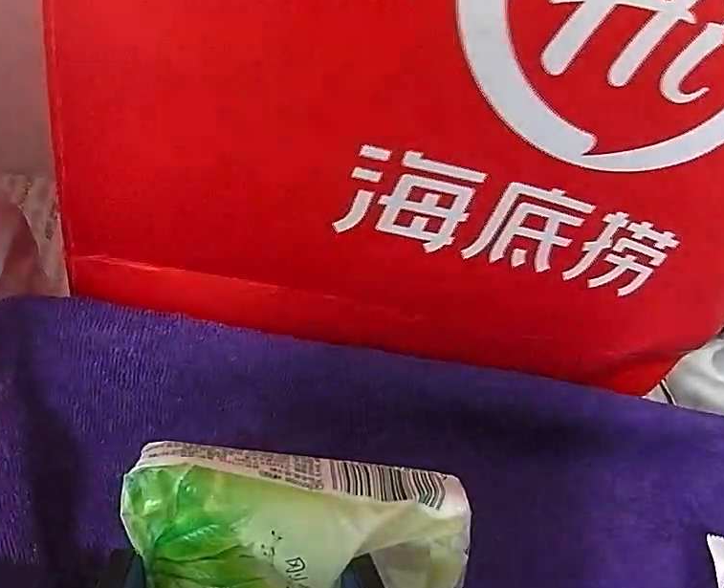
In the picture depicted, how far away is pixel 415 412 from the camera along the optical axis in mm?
174

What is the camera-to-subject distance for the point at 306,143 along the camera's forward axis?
0.400 feet

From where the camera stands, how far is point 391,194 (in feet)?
0.44

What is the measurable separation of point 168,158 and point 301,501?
0.08 meters

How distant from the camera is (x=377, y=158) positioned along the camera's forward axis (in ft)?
0.41

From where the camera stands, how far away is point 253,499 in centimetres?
10.7

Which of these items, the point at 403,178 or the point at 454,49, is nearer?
the point at 454,49

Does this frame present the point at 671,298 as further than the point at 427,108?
Yes

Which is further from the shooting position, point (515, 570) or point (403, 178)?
point (515, 570)

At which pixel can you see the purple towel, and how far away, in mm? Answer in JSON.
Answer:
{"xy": [582, 519], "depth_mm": 197}

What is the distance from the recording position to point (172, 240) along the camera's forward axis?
140mm

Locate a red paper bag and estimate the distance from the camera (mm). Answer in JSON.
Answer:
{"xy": [343, 41], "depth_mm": 104}

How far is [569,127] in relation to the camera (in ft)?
0.40

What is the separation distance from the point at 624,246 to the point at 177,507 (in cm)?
13.1

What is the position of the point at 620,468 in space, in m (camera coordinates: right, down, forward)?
(0.105, 0.062, 0.210)

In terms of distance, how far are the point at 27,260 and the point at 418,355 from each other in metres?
0.12

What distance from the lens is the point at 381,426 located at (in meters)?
0.17

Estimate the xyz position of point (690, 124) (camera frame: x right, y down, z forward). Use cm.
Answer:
(7.9, -4.4, 12.1)

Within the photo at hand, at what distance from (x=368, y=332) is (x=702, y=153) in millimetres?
107

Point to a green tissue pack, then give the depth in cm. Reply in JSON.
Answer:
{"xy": [296, 557], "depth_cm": 11.0}
